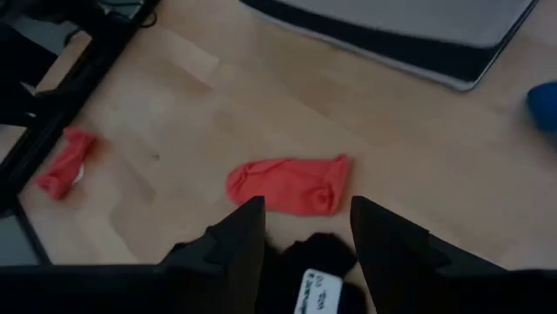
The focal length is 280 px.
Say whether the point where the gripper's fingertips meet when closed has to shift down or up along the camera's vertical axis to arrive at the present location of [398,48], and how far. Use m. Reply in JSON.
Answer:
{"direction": "up", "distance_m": 0.130}

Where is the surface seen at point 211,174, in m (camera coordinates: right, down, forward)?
(-0.096, 0.022, 0.385)

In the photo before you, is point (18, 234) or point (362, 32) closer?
point (362, 32)

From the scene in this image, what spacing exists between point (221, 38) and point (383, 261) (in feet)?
1.499

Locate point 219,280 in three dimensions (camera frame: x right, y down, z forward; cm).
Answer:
(-1.2, 2.3, 5.3)

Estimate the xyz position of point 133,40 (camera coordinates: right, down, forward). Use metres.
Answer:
(-0.290, -0.230, 0.544)

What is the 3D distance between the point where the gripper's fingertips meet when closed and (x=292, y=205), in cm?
21.2

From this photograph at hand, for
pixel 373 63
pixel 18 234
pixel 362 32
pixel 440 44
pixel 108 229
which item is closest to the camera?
pixel 440 44

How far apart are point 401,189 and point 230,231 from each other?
0.260 meters

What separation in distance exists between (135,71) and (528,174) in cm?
58.6

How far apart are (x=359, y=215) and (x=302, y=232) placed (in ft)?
0.760

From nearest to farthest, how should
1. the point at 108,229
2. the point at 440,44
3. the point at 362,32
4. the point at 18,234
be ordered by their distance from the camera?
1. the point at 440,44
2. the point at 362,32
3. the point at 108,229
4. the point at 18,234

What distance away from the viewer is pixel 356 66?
1.161ft

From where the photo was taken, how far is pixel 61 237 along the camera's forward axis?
1.517 ft

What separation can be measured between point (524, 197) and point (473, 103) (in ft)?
0.337

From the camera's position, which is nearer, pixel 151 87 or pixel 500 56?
pixel 500 56

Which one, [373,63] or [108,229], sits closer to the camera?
[373,63]

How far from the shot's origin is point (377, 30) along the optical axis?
26.9 centimetres

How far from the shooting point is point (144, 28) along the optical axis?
54.2cm

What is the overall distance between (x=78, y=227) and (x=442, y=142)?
0.539 metres

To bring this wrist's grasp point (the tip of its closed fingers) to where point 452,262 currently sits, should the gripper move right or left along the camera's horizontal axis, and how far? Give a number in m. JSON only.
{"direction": "right", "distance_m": 0.025}

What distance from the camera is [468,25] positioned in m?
0.202

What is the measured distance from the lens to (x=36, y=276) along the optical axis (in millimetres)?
34

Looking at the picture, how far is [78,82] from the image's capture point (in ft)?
1.730

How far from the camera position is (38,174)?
533mm

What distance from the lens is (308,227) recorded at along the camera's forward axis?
12.47 inches

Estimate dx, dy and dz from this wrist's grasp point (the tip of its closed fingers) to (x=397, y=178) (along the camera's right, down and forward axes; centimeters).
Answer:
(11.2, 0.2, 18.8)
